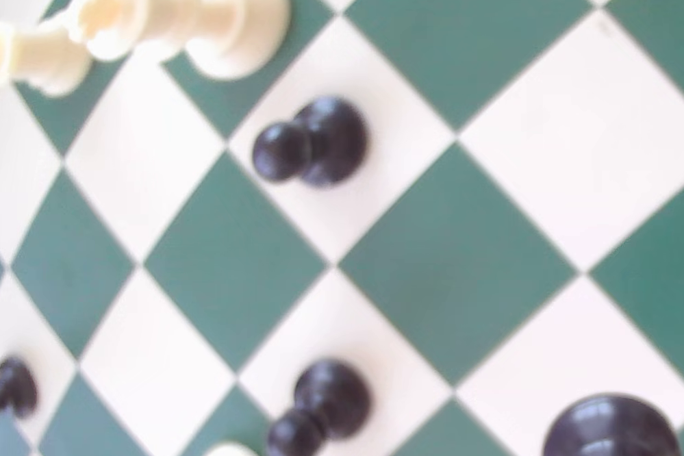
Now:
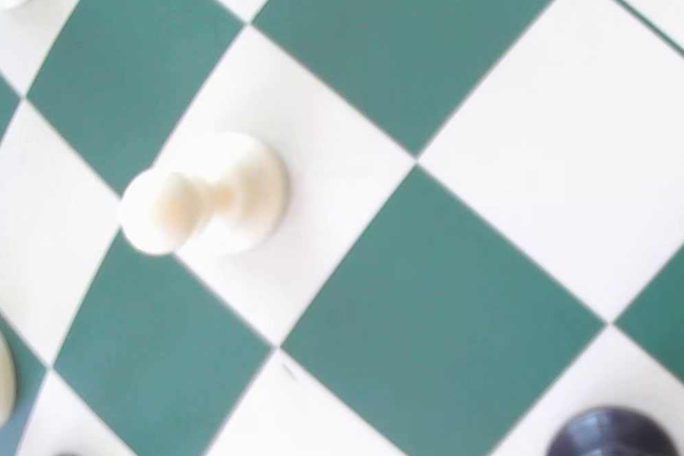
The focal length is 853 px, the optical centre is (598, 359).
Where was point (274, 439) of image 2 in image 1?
[578, 79]
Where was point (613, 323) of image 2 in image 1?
out of view
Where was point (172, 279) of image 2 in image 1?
out of view
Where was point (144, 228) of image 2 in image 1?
out of view
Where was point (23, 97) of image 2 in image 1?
out of view
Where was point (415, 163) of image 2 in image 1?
out of view
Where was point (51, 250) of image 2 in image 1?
out of view
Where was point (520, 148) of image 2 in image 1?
out of view
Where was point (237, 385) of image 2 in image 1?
[554, 31]
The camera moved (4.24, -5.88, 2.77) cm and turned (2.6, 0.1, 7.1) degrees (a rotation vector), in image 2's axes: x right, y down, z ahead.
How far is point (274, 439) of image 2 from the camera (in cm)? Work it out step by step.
Match in image 1: (578, 79)
Lens distortion: too large to triangulate
Estimated depth ≈ 12.9 cm
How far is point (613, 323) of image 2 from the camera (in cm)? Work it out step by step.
Match in image 1: out of view, so can't triangulate
Estimated depth ≈ 12.3 cm
